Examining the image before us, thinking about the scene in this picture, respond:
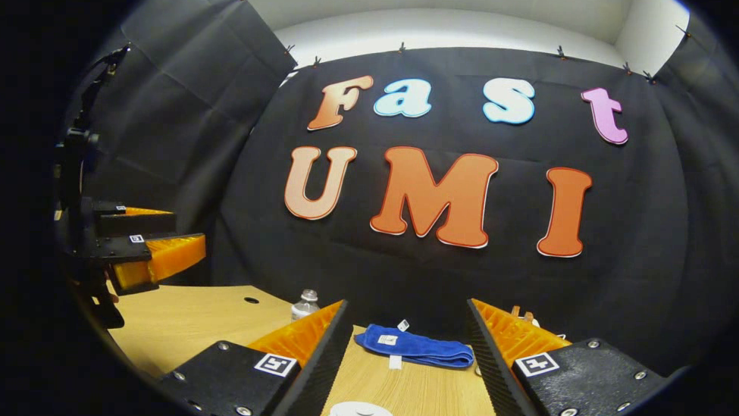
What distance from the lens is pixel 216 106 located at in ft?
2.996

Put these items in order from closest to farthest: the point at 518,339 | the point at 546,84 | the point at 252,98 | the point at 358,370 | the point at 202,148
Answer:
the point at 518,339 < the point at 358,370 < the point at 546,84 < the point at 202,148 < the point at 252,98

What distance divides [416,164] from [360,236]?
311 mm

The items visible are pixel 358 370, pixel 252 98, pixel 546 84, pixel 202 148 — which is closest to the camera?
pixel 358 370

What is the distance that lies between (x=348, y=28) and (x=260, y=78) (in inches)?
31.46

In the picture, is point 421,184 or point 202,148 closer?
point 421,184

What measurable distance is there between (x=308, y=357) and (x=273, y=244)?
86.5cm

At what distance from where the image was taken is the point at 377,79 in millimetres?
985

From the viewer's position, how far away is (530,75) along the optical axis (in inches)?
26.58

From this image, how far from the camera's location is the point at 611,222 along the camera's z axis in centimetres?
42.9

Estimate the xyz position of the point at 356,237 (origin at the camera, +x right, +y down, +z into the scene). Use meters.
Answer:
(-0.042, 0.106, 0.763)

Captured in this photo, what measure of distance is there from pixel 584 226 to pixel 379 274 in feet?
2.077

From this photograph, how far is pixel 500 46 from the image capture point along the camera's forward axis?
32.95 inches

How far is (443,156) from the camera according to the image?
0.726 m

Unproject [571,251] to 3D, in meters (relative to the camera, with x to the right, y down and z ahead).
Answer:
(0.542, 0.147, 0.487)

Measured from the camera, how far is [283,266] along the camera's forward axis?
841 mm

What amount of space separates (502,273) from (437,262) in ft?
0.621

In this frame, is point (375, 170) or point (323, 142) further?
point (323, 142)

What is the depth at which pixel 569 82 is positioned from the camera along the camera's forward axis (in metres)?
0.589

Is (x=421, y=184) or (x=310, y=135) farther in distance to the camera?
(x=310, y=135)

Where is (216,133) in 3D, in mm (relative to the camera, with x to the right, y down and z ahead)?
(-745, -377, 938)

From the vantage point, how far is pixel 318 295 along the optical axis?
2.529 feet

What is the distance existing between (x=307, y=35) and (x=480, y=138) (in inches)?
69.98
